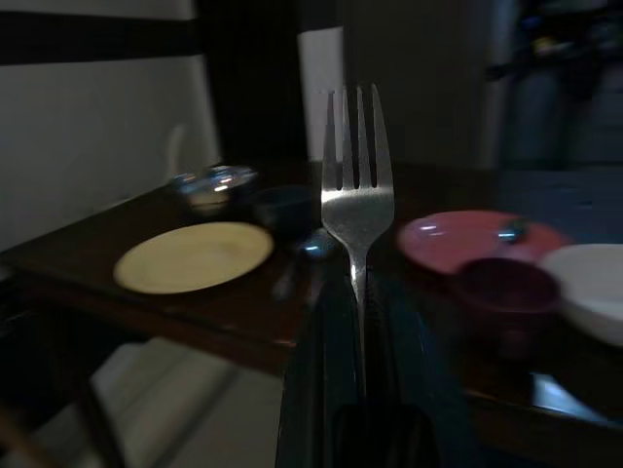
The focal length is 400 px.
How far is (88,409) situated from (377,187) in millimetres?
911

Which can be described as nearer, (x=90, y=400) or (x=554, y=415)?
(x=554, y=415)

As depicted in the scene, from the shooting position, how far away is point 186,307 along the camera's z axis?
1.441 feet

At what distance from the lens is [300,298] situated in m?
0.43

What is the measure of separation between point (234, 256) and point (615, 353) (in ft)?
1.36

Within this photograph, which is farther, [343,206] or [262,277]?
[262,277]

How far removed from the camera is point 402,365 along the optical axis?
0.07 m

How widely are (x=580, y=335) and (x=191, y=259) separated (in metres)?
0.46

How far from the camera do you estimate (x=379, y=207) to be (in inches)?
4.72

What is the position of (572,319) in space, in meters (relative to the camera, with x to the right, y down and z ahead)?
(0.233, 0.081, 0.349)

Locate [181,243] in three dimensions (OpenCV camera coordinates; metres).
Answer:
(-0.194, 0.023, 0.594)

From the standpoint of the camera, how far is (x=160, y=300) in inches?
18.07

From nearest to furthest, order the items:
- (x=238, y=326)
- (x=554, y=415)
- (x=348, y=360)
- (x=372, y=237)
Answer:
(x=348, y=360)
(x=372, y=237)
(x=554, y=415)
(x=238, y=326)

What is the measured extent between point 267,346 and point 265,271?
129 millimetres

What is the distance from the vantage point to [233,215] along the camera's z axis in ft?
2.23

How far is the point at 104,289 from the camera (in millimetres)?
500

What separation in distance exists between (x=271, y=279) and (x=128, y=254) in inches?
8.83

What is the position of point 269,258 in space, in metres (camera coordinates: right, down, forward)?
(-0.055, 0.041, 0.523)

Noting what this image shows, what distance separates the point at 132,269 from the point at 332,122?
462 mm

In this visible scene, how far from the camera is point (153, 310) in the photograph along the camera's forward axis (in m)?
0.45

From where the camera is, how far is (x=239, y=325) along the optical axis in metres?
0.40

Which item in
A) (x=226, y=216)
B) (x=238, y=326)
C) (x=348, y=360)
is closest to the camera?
(x=348, y=360)
